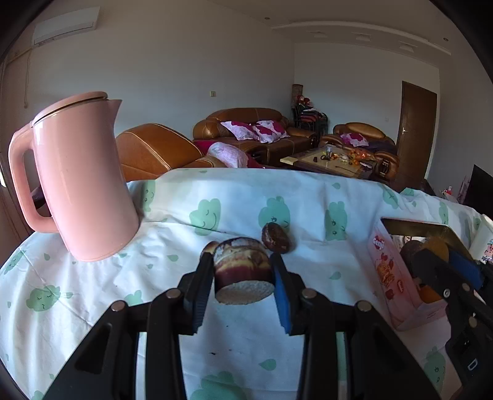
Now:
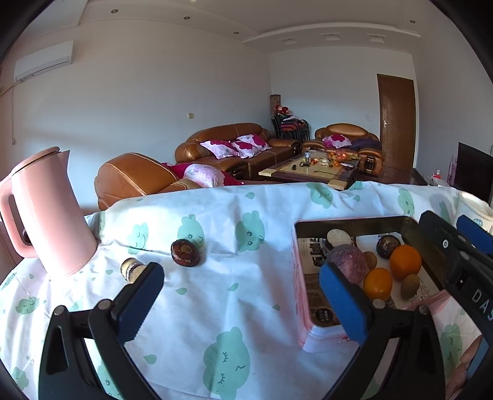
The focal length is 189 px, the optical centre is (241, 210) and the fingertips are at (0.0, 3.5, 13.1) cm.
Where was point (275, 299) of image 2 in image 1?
[372, 286]
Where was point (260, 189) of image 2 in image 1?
[344, 181]
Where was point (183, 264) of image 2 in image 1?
[277, 250]
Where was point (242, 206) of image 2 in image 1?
[329, 195]
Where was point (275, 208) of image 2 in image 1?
[356, 201]
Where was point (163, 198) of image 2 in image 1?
[238, 174]
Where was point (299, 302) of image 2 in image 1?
[400, 287]
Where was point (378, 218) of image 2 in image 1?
[430, 224]
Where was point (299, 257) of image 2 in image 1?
[397, 249]
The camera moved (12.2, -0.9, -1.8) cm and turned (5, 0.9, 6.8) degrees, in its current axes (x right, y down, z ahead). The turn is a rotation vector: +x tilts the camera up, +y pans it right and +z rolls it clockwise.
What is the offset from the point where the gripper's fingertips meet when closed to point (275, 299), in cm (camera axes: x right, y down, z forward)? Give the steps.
In image 1: (372, 286)
Lens distortion: too large to triangulate
Depth by eye ≈ 17.5 cm
Right of the camera ≈ 3.5 cm
Down from the camera ≈ 9.1 cm
Offset = (right, down, depth) - fingertips = (3.5, 9.1, 17.5) - (0.0, 3.5, 13.1) = (3.5, 5.6, 4.4) cm
Between the fingers? no
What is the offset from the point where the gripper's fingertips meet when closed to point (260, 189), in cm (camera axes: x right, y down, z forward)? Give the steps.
In image 1: (344, 181)
Lens distortion: too large to triangulate
Depth by eye ≈ 28.3 cm
Right of the camera ≈ 3.0 cm
Down from the camera ≈ -3.2 cm
Offset = (right, down, depth) - fingertips = (3.0, -3.2, 28.3) - (0.0, 3.5, 13.1) = (3.0, -6.7, 15.2) cm
Between the fingers? no
